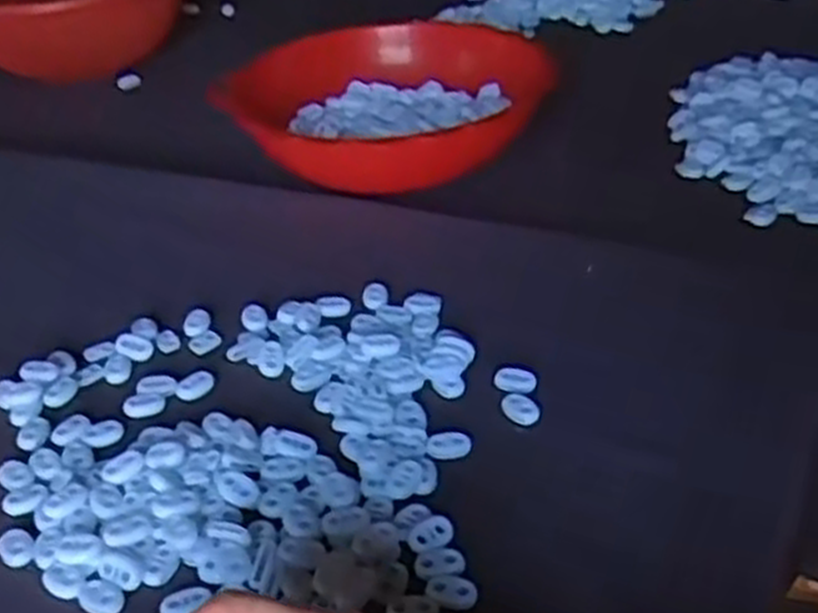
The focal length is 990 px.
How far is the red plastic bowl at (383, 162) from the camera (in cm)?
75.2
